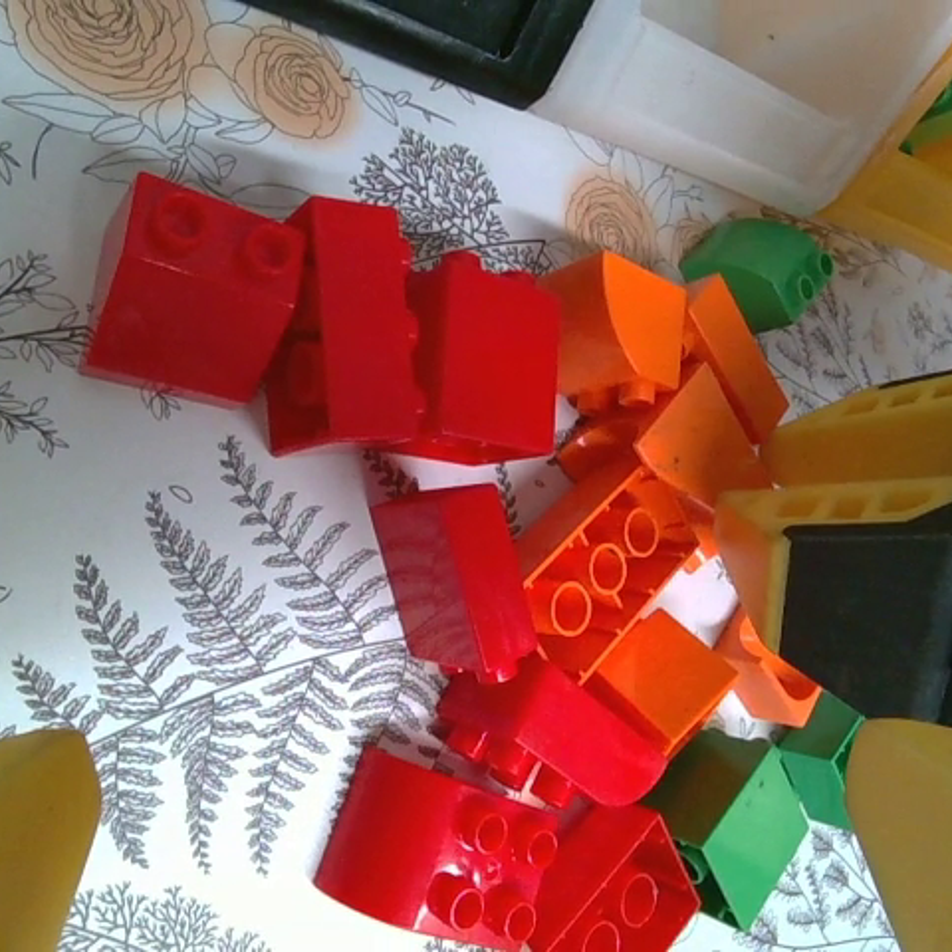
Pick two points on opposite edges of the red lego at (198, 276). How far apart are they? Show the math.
Real size ≈ 3.7 cm
Endpoints: (170, 387), (218, 198)
Apparent size = √((218 − 170)² + (387 − 198)²) = 195 px
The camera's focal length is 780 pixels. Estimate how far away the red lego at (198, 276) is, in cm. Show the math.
Distance from the camera = focal length × real size ÷ apparent size = 780 × 3.7 ÷ 195 = 14.8 cm
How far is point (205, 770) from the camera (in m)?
0.158
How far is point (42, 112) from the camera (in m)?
0.150
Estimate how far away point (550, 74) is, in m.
0.181
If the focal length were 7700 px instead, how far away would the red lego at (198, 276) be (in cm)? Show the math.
Distance from the camera = focal length × real size ÷ apparent size = 7700 × 3.7 ÷ 195 = 146.1 cm
